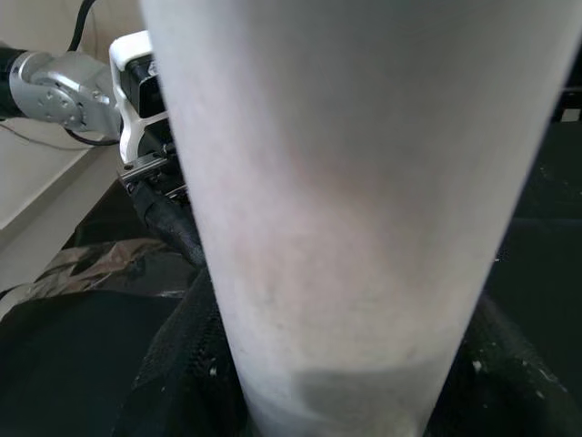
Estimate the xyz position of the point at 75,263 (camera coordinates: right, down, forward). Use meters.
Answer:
(-0.175, 0.040, 0.299)

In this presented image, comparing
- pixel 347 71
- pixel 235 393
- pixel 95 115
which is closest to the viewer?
pixel 347 71

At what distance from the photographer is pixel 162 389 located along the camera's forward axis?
0.056 m

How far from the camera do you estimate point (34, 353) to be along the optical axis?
0.795 ft

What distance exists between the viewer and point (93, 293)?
0.276 m

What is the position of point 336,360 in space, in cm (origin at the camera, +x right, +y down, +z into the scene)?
(0.7, 2.1, 5.2)

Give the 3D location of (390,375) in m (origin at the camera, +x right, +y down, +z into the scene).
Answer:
(0.015, 0.024, 0.054)

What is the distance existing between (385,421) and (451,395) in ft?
0.046

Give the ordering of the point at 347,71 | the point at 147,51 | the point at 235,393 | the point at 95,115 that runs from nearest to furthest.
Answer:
the point at 347,71 → the point at 235,393 → the point at 147,51 → the point at 95,115

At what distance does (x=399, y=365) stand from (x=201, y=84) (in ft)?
0.152

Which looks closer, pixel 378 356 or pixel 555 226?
pixel 378 356

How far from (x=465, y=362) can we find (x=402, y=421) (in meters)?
0.014

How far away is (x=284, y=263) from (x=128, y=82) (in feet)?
0.644

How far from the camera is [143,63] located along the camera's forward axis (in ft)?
0.649

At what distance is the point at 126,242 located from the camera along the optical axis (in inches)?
12.24

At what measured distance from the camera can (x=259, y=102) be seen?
0.039 meters

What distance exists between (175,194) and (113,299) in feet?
0.318

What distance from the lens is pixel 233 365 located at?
6.2 cm

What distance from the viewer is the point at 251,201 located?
4.5cm

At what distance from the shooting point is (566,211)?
343 millimetres

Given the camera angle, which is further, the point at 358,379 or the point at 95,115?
the point at 95,115

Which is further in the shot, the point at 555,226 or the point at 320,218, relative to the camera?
the point at 555,226
